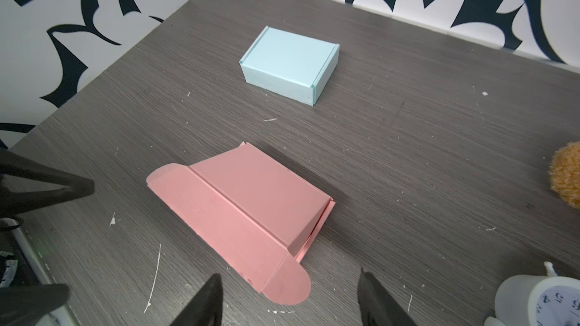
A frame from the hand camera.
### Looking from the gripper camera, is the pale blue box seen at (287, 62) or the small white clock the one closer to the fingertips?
The small white clock.

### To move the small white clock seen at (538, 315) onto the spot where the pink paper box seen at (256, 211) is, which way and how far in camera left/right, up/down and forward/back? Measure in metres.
Left 0.266 metres, up 0.087 metres and forward 0.013 metres.

